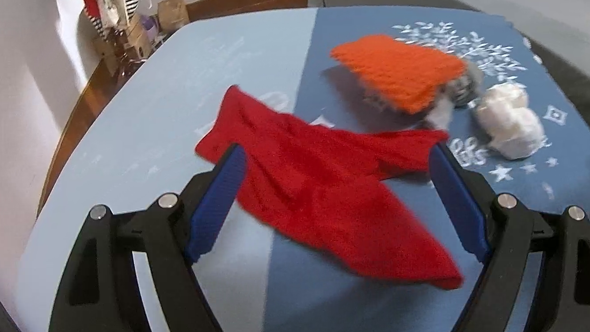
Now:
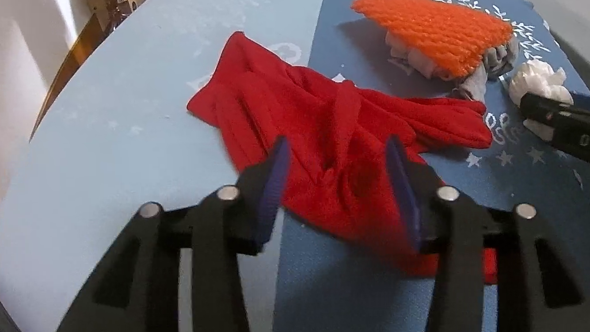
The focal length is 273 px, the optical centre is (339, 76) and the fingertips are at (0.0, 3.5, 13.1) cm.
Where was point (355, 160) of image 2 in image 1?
[328, 189]
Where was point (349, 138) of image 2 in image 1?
[323, 171]
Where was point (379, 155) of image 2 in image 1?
[349, 184]
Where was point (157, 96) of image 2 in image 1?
[167, 142]
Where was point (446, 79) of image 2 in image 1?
[411, 113]
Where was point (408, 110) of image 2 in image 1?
[374, 144]
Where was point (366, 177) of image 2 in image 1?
[338, 202]
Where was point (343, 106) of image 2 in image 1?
[318, 145]
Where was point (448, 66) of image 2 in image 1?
[403, 105]
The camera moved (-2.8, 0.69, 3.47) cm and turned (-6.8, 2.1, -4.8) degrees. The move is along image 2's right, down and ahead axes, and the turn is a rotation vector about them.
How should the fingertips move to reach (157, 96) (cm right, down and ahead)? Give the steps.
In image 1: (167, 142)
Lens distortion: too large to triangulate
Estimated depth ~ 18.4 cm
Right of the camera ~ -14.7 cm
Down from the camera ~ 1.6 cm
Offset = (right, down, depth) - fingertips = (-14.7, 1.6, 18.4) - (0.0, 3.5, 13.1) = (-14.7, -1.9, 5.3) cm
Between the fingers? no
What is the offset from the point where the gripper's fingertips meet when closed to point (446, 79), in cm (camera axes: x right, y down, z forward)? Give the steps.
In image 1: (411, 113)
Lens distortion: too large to triangulate
Estimated depth ~ 19.0 cm
Right of the camera ~ 7.9 cm
Down from the camera ~ 0.2 cm
Offset = (right, down, depth) - fingertips = (7.9, 0.2, 19.0) - (0.0, 3.5, 13.1) = (7.9, -3.3, 5.9) cm
Between the fingers? no
